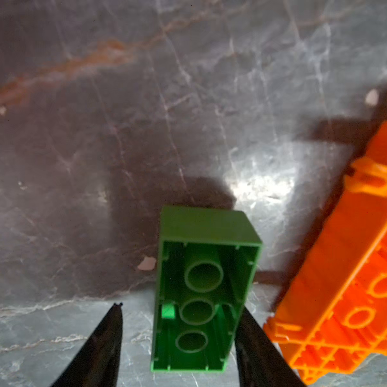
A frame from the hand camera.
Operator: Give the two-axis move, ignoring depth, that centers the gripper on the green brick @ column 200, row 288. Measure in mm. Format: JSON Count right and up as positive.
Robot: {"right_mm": 8, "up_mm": 27}
